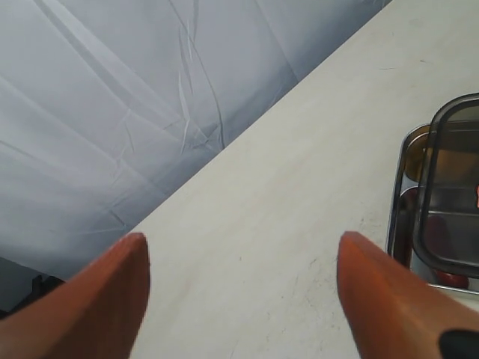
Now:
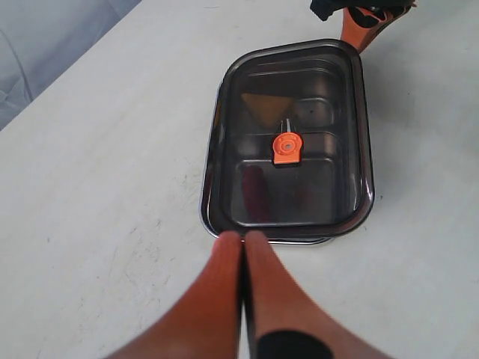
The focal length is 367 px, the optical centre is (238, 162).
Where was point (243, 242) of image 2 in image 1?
on the gripper
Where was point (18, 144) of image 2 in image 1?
[216, 179]
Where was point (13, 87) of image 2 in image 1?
[212, 134]
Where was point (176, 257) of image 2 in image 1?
hidden
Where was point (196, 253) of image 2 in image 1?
hidden
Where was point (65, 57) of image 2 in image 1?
[251, 110]
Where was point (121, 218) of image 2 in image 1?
[302, 249]
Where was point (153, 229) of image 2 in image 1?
[331, 263]
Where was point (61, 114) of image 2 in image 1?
[250, 157]
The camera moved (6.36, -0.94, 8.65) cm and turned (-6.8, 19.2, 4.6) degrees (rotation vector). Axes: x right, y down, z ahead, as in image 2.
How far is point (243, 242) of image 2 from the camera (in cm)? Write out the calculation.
Same point in image 1: it moves with the camera, so can't triangulate
Depth ~ 10.8 cm
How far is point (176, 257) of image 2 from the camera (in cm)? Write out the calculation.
Same point in image 1: hidden, so can't triangulate
Depth ~ 43.0 cm
